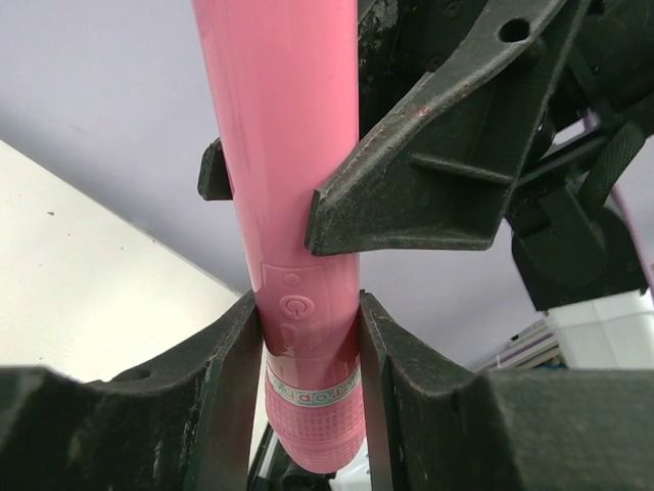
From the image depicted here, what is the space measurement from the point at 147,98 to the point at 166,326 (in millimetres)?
324

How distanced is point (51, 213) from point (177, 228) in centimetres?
18.0

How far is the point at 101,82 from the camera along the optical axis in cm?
55.5

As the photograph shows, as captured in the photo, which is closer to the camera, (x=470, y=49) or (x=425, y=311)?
(x=470, y=49)

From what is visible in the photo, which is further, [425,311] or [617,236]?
[425,311]

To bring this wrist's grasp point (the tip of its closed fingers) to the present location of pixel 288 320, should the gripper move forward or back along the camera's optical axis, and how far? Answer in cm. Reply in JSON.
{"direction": "back", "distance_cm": 3.4}

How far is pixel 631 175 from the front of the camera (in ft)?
1.629

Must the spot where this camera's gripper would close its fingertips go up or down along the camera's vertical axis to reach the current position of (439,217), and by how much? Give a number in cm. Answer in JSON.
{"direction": "up", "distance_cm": 2.9}

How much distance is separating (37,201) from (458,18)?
2.121ft

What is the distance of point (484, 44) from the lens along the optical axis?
10.2 centimetres

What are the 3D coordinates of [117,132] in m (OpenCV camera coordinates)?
(-0.320, -0.177, 0.597)

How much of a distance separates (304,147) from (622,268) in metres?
0.200

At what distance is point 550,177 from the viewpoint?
20.2 centimetres

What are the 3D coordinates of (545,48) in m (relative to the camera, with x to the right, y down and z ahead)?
(0.062, -0.058, 0.113)

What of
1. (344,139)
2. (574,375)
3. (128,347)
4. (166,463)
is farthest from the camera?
(128,347)

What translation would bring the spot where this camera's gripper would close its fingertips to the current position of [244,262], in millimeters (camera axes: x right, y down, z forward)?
(-142, 2, 552)

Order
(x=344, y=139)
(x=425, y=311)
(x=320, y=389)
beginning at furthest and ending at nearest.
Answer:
(x=425, y=311) → (x=320, y=389) → (x=344, y=139)

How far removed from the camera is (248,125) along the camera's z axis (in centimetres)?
8.3

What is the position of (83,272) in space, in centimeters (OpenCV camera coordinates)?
(-34.4, 3.1, 55.4)

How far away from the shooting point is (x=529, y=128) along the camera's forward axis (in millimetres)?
119

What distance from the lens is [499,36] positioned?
0.103 meters

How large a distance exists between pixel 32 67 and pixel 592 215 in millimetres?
704

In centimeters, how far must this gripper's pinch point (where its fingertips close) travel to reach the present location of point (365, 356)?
3.7

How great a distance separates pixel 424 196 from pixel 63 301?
55.7 centimetres

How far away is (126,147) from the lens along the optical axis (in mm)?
609

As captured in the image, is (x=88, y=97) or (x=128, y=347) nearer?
(x=128, y=347)

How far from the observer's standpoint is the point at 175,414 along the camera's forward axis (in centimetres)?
6.1
